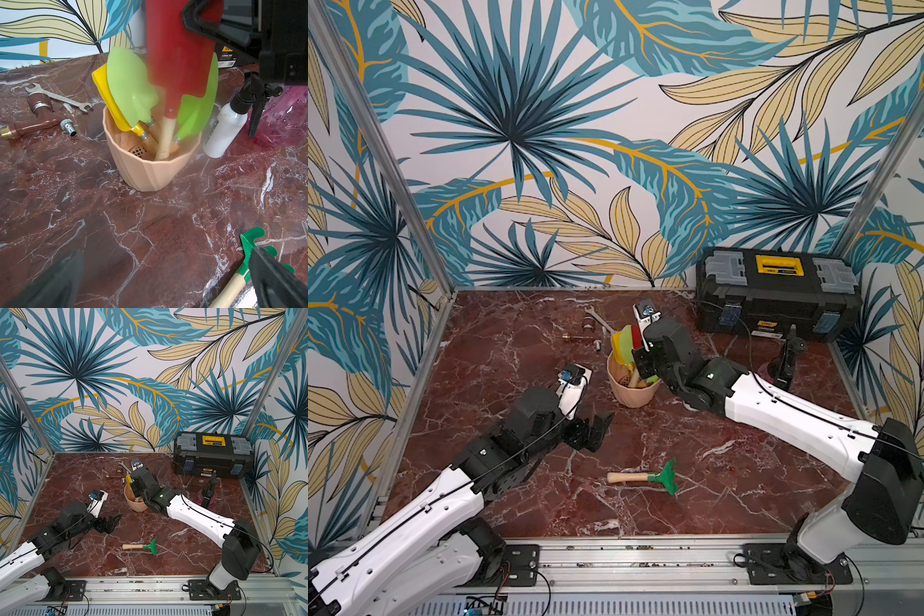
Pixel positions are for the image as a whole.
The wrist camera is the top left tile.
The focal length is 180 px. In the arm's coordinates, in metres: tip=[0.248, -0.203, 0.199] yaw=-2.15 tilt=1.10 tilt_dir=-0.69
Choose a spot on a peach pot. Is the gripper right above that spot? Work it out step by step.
Peach pot: at (150, 173)
Going straight down, the gripper lands at: (138, 276)
Error right in the picture ≈ 0.001 m
Error up in the picture ≈ 0.104 m
Picture right, in the arm's axes = (cos(yaw), sin(yaw)) = (cos(-2.15), sin(-2.15)) = (-0.547, -0.837)
Picture up, in the arm's axes = (-sin(yaw), cos(yaw)) = (0.837, -0.547)
Move = error right × picture right + error up × picture up = 0.001 × (-0.547, -0.837) + 0.104 × (0.837, -0.547) = (0.087, -0.058) m
Target = tip + move = (0.248, -0.203) + (0.087, -0.058) = (0.335, -0.261) m
Distance to move = √(0.087² + (-0.058)²) = 0.105 m
Lined up (within 0.02 m)? 0.105 ≥ 0.02, so no
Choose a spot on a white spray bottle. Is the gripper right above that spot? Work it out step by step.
White spray bottle: at (221, 130)
Going straight down, the gripper lands at: (138, 276)
Error right in the picture ≈ 0.131 m
Error up in the picture ≈ 0.211 m
Picture right, in the arm's axes = (cos(yaw), sin(yaw)) = (cos(-2.15), sin(-2.15)) = (-0.547, -0.837)
Picture up, in the arm's axes = (-sin(yaw), cos(yaw)) = (0.837, -0.547)
Move = error right × picture right + error up × picture up = 0.131 × (-0.547, -0.837) + 0.211 × (0.837, -0.547) = (0.105, -0.225) m
Target = tip + move = (0.248, -0.203) + (0.105, -0.225) = (0.353, -0.428) m
Distance to move = √(0.105² + (-0.225)²) = 0.248 m
Lined up (within 0.02 m)? 0.248 ≥ 0.02, so no
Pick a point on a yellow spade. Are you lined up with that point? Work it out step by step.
Yellow spade: at (104, 89)
Going straight down, the gripper lands at: (138, 276)
Error right in the picture ≈ -0.068 m
Error up in the picture ≈ 0.181 m
Picture right, in the arm's axes = (cos(yaw), sin(yaw)) = (cos(-2.15), sin(-2.15)) = (-0.547, -0.837)
Picture up, in the arm's axes = (-sin(yaw), cos(yaw)) = (0.837, -0.547)
Move = error right × picture right + error up × picture up = -0.068 × (-0.547, -0.837) + 0.181 × (0.837, -0.547) = (0.189, -0.042) m
Target = tip + move = (0.248, -0.203) + (0.189, -0.042) = (0.437, -0.245) m
Distance to move = √(0.189² + (-0.042)²) = 0.194 m
Lined up (within 0.02 m)? 0.194 ≥ 0.02, so no
